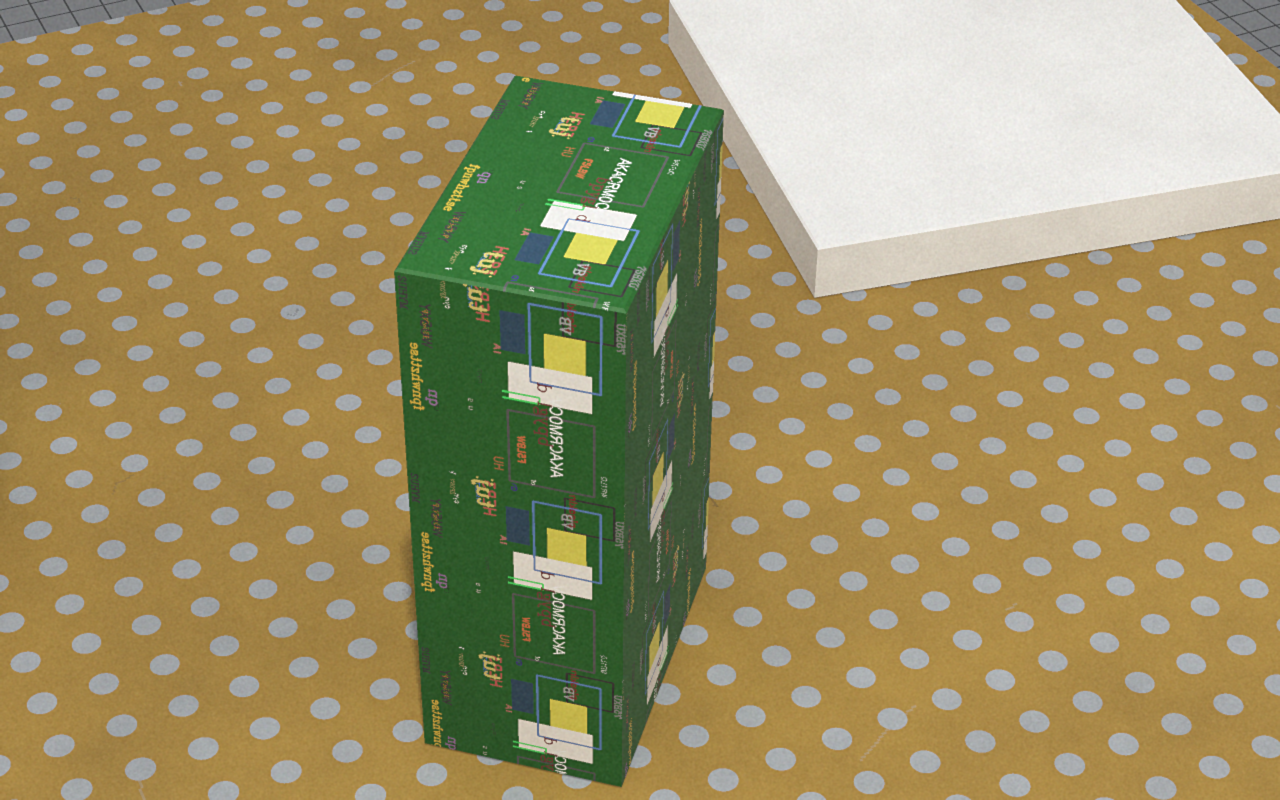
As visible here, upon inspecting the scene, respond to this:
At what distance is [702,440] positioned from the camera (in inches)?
28.19

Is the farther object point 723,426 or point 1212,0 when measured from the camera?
point 1212,0

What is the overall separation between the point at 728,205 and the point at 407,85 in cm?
15.1

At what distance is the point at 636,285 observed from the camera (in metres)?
0.59

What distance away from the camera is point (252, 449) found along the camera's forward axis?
806 millimetres

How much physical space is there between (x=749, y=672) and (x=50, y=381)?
0.27 m

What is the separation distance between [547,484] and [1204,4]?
1.81 m

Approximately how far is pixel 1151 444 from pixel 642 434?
9.84 inches

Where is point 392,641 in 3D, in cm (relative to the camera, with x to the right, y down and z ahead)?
(-7.5, 7.3, 73.8)

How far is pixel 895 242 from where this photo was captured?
86.8 cm

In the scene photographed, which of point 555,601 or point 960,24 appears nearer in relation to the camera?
point 555,601

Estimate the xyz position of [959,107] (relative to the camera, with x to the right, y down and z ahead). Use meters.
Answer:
(0.122, -0.112, 0.932)

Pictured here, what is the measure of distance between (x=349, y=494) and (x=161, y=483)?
62mm

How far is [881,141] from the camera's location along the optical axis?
0.91m

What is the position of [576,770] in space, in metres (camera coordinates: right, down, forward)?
(-0.018, 0.105, 0.693)

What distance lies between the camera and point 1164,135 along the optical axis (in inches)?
36.14

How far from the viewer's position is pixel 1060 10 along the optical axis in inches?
38.94

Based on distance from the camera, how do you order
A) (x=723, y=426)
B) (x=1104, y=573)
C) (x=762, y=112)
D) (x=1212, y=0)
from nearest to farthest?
(x=1104, y=573) → (x=723, y=426) → (x=762, y=112) → (x=1212, y=0)

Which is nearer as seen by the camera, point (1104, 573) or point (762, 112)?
point (1104, 573)

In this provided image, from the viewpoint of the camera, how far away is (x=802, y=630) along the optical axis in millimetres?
743

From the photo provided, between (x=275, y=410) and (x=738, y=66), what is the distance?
0.25 metres

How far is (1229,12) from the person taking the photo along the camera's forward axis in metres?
2.30

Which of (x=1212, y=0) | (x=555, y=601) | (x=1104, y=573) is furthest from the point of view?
(x=1212, y=0)
